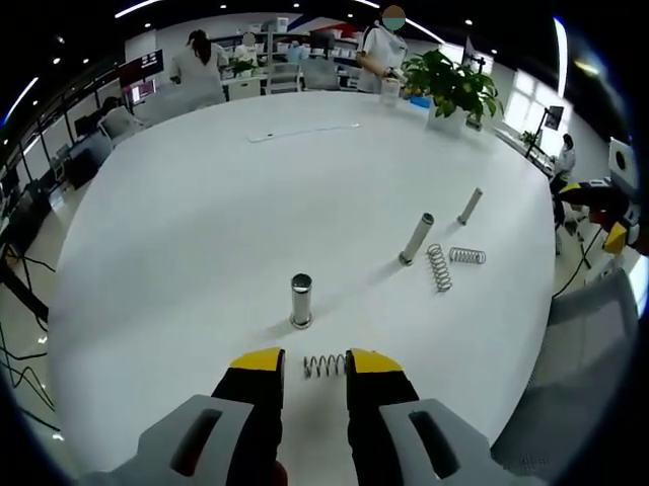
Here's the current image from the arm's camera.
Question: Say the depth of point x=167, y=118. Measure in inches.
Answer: Depth: 27.8 inches.

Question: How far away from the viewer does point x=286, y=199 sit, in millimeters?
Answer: I'd estimate 258 millimeters.

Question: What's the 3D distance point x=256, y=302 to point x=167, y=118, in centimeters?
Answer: 112.1 centimeters or so.

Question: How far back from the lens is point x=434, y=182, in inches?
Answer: 12.8 inches, roughly.

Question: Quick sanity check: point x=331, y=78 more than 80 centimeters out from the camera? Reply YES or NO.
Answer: YES

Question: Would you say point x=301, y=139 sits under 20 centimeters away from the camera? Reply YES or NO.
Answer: NO

